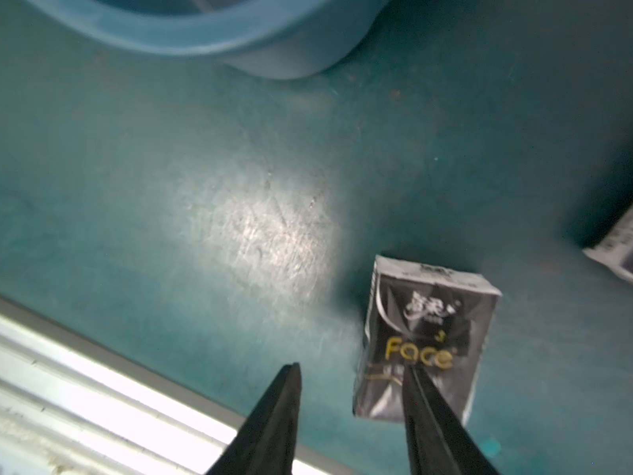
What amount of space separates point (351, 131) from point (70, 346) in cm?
18.8

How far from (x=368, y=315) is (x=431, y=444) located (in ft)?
0.163

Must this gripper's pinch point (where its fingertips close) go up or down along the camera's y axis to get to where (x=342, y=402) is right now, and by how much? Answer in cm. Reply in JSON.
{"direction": "down", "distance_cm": 3.2}

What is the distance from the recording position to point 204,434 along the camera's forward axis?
16.1 centimetres

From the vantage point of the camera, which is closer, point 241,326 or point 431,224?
point 431,224

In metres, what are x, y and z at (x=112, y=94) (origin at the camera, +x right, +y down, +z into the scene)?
(-0.090, -0.059, 0.125)

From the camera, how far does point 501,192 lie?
0.105 meters

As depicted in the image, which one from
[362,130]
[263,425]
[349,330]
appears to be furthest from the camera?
[349,330]

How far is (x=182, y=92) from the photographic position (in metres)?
0.120

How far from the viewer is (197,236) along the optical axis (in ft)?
0.441

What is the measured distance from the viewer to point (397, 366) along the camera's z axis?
10.2 cm

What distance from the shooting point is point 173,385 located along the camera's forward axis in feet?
0.519

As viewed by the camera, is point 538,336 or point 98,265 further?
point 98,265

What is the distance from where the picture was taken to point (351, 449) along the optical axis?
14.8 centimetres

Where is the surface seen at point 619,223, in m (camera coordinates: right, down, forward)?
(0.122, -0.005, 0.097)

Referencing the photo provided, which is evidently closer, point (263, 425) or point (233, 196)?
point (263, 425)

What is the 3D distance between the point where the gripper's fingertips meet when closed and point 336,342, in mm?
39

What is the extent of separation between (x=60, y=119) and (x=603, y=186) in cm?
23.8

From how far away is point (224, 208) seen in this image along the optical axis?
12.8 cm

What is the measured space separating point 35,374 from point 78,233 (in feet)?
0.300

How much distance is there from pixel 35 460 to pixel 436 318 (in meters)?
0.264

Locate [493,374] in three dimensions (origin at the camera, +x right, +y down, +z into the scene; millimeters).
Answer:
(87, 63, 124)

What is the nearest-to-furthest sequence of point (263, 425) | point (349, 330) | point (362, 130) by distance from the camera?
point (263, 425) < point (362, 130) < point (349, 330)

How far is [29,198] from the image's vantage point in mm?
145

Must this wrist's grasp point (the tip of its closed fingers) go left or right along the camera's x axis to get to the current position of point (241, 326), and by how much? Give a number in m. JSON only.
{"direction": "left", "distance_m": 0.047}

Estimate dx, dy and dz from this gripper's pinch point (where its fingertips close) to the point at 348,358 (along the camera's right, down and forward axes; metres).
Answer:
(0.008, 0.008, 0.040)

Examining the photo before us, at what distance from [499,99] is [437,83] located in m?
0.025
